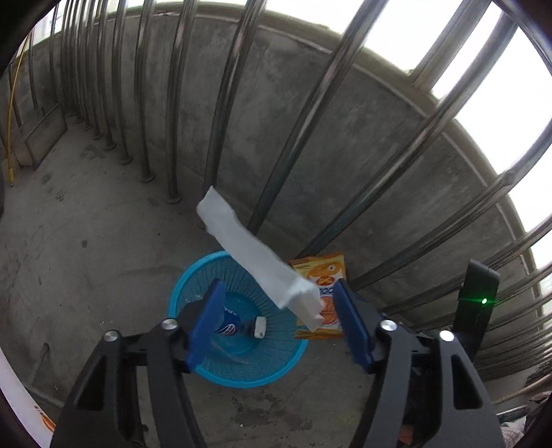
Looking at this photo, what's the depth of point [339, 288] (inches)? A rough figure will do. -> 4
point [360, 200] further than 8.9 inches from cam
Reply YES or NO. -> YES
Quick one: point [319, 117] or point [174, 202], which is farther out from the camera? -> point [174, 202]
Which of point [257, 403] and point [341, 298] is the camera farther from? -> point [257, 403]
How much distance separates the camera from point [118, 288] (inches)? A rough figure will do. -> 17
